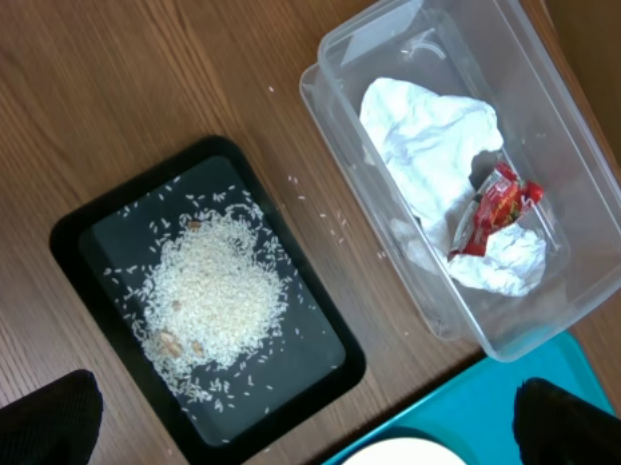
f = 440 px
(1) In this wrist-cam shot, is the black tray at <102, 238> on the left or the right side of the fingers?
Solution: left
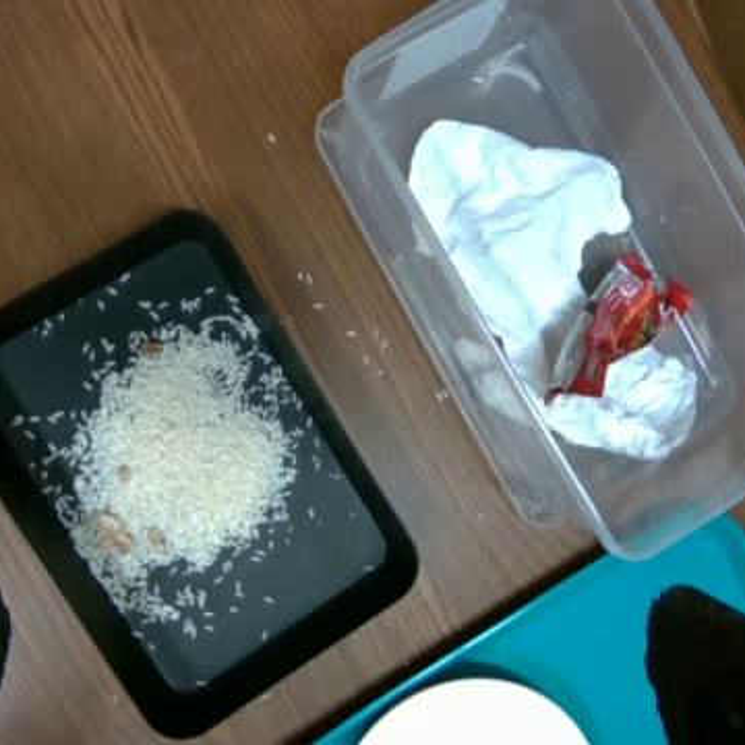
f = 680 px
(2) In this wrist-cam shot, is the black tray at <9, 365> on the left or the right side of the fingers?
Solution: left
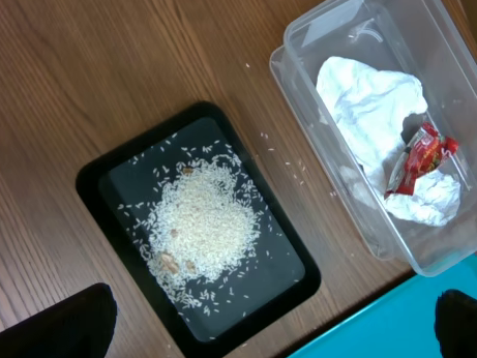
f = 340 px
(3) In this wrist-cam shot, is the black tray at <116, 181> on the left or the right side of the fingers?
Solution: left
